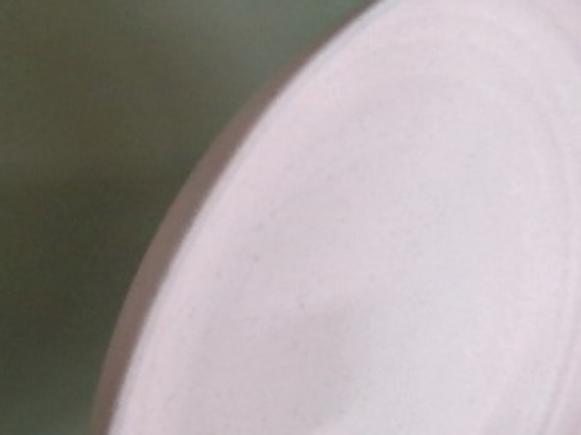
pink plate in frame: YES
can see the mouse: NO
